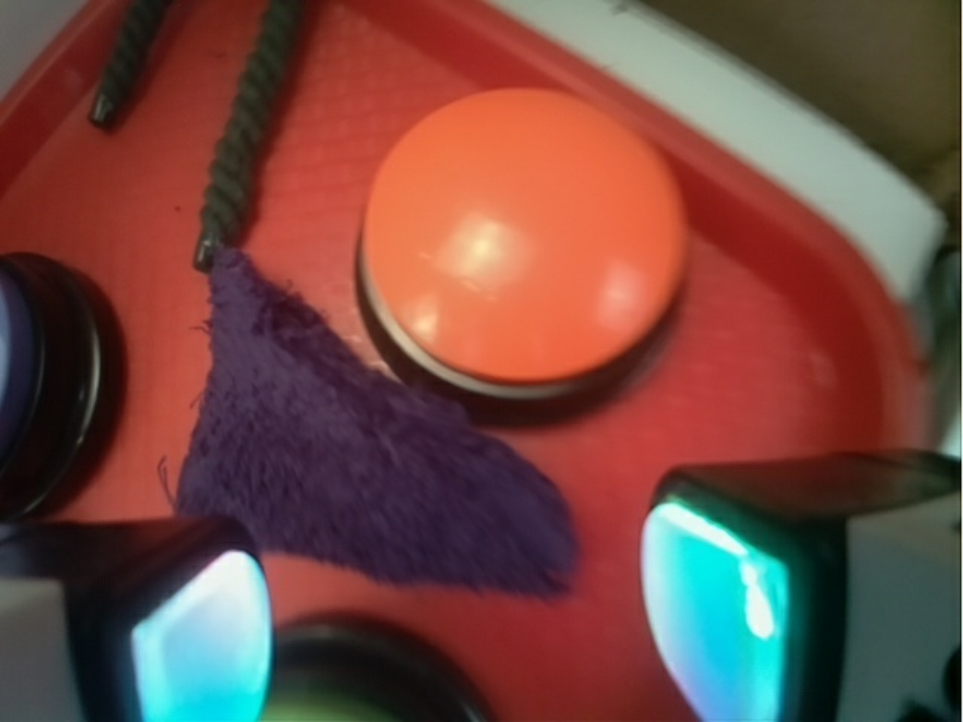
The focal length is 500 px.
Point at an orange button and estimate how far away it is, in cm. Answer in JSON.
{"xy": [522, 248], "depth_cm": 10.7}
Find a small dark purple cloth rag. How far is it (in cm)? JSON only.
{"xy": [346, 467], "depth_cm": 11.4}
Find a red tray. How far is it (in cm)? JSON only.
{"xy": [790, 357], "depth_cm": 13.5}
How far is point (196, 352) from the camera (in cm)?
14.8
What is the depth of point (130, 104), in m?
0.168
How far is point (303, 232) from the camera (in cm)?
15.1
